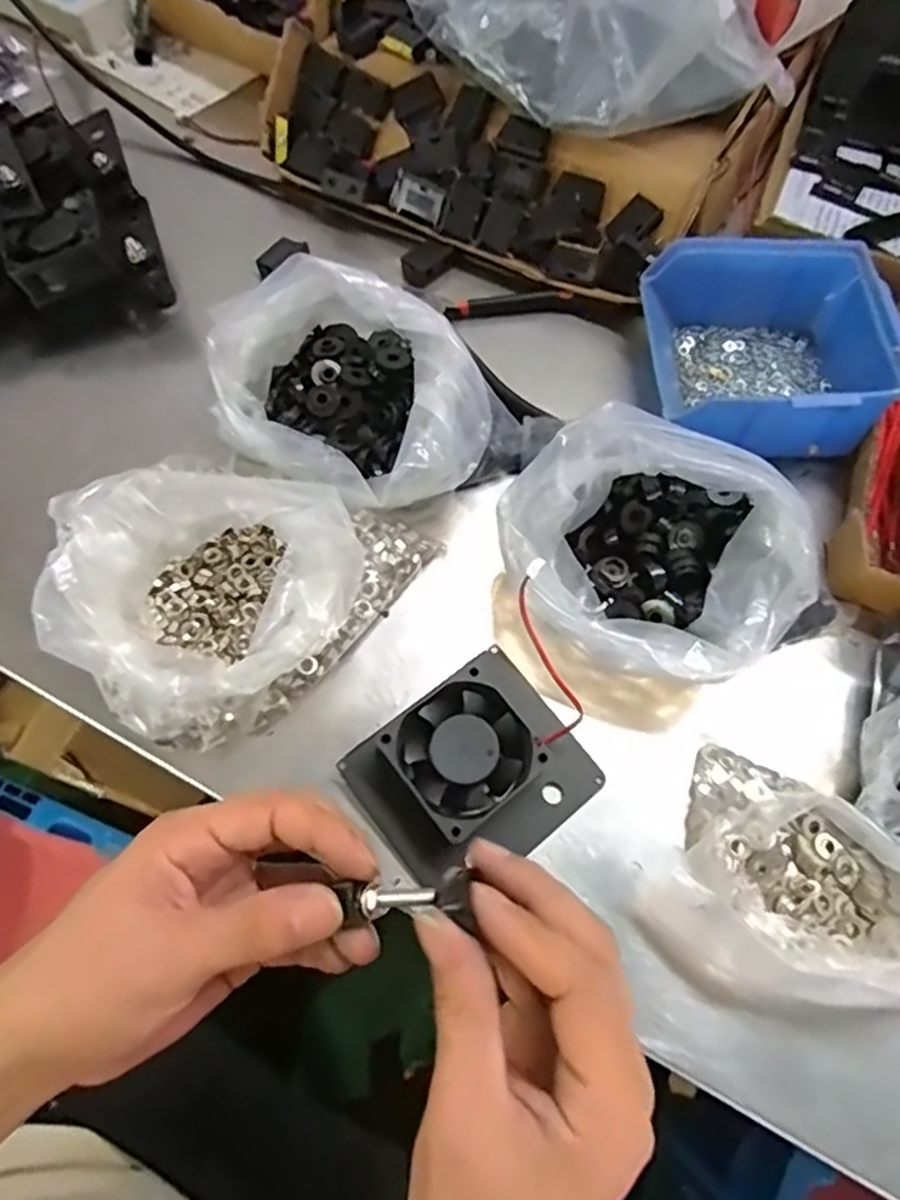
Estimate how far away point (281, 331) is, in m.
0.339
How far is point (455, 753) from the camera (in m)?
0.313
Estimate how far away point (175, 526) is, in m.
0.296
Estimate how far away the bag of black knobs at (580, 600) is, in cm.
34.8
